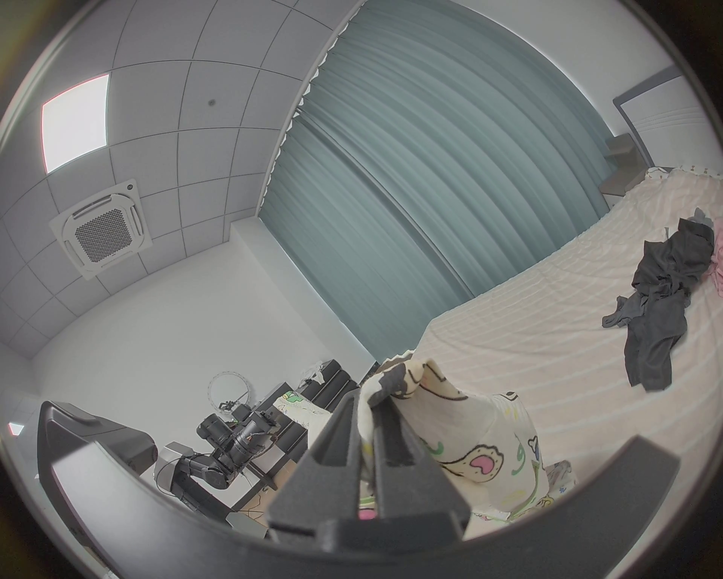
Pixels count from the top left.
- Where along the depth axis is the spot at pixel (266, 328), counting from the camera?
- 242 cm
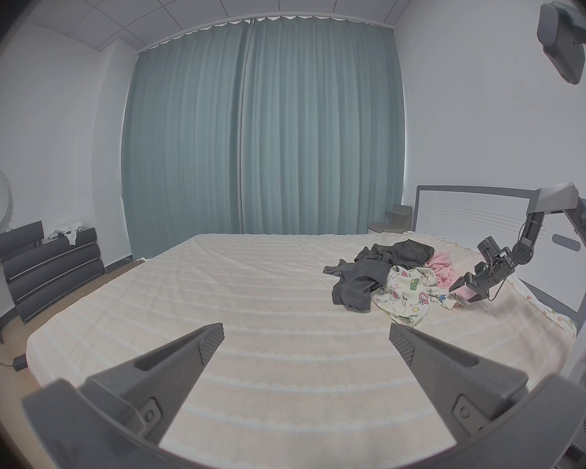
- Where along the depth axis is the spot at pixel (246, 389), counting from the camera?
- 26 cm
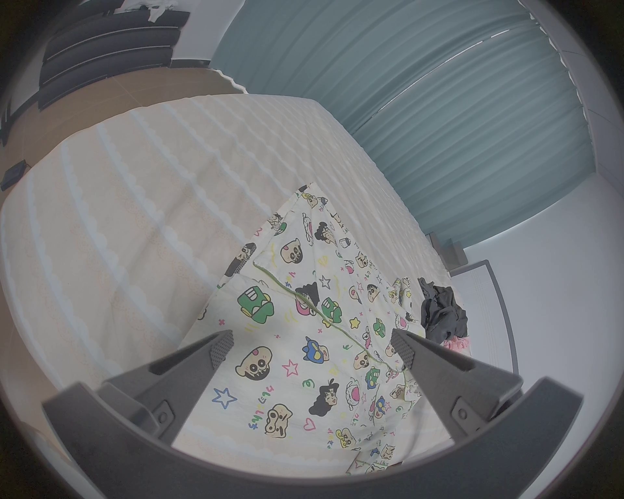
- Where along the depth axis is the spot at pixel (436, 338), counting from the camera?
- 48 cm
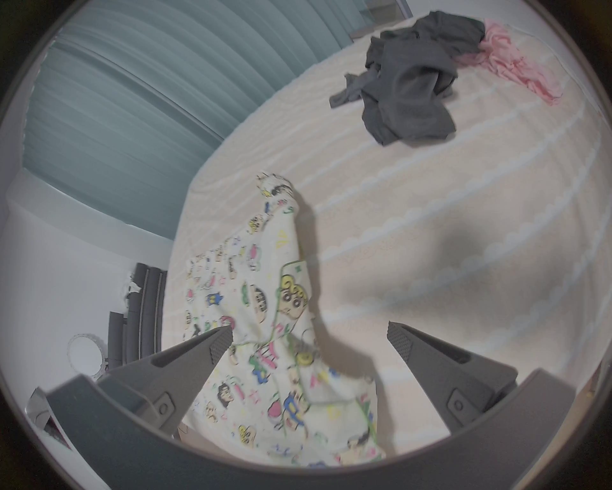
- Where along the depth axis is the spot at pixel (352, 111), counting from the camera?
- 30 cm
